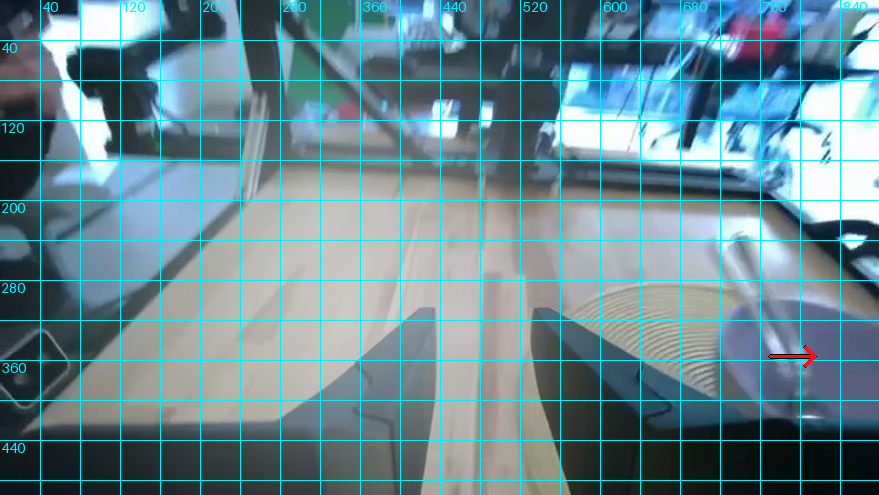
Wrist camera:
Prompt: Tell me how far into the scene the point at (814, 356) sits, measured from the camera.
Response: around 330 mm

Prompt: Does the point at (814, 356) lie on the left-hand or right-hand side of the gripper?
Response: right

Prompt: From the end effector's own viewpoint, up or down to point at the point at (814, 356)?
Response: down

